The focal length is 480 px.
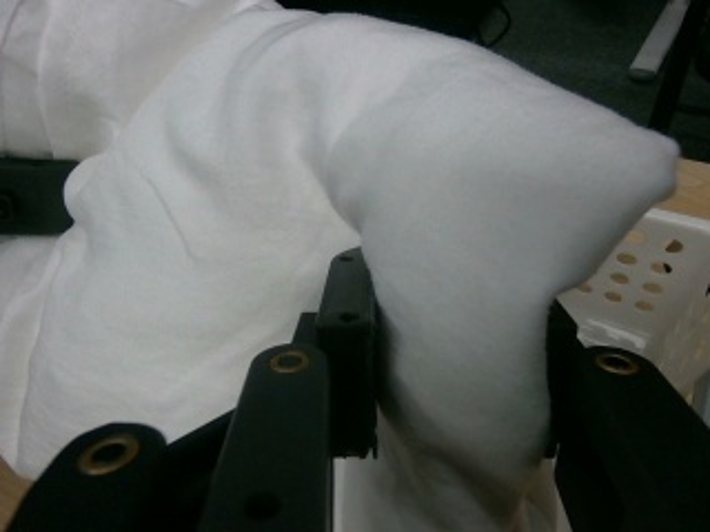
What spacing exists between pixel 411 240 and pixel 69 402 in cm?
10.1

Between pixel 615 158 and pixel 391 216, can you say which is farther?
pixel 391 216

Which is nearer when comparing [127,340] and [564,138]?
[564,138]

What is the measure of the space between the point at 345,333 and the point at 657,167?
0.162 ft

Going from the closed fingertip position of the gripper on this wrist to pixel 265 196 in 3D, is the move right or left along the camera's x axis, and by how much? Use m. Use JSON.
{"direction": "left", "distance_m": 0.033}

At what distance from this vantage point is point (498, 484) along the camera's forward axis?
78 mm

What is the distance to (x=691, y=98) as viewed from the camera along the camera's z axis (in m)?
1.149

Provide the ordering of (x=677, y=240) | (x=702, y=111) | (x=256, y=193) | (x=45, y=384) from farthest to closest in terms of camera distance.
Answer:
(x=702, y=111) → (x=677, y=240) → (x=45, y=384) → (x=256, y=193)

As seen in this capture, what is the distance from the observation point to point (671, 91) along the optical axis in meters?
0.735

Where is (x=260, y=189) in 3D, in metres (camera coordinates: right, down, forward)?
(-0.020, -0.016, 0.105)

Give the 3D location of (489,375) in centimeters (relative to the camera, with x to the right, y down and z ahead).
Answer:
(2.1, 1.7, 7.4)

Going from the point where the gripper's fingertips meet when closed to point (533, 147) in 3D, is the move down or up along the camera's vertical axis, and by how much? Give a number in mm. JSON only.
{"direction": "up", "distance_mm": 22}

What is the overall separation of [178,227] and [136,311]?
0.022m

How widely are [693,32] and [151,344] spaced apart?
850mm

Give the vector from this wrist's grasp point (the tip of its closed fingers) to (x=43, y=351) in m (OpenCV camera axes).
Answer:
(-0.103, 0.018, 0.029)

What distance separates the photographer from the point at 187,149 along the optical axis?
4.61 inches

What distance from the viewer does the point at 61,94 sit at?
144mm

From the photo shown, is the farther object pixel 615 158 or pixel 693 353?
pixel 693 353

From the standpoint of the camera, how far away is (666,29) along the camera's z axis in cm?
133.4

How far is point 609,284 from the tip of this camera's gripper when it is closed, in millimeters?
173

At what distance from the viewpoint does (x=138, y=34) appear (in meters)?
0.142

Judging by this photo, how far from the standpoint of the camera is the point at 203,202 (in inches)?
4.49

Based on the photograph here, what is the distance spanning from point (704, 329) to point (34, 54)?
0.243 meters

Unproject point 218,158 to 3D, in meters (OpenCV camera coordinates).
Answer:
(-0.031, -0.024, 0.110)

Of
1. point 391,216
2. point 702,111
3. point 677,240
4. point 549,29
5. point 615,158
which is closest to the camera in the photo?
point 615,158

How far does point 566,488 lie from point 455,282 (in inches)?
1.37

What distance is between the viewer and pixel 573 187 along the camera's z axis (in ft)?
0.205
